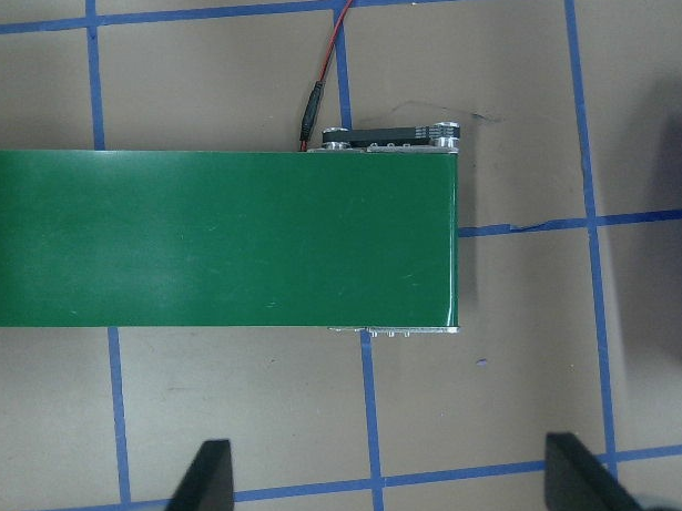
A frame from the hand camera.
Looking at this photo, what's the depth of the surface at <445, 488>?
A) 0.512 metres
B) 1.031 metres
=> A
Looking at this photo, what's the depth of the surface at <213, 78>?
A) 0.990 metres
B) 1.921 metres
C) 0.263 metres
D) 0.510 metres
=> D
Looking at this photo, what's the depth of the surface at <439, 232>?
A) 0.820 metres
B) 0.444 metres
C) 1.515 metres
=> B
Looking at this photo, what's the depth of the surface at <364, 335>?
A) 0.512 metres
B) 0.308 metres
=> A
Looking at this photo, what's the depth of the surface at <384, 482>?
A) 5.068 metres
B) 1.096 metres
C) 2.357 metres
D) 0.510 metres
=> D
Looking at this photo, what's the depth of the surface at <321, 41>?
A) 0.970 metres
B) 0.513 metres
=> B
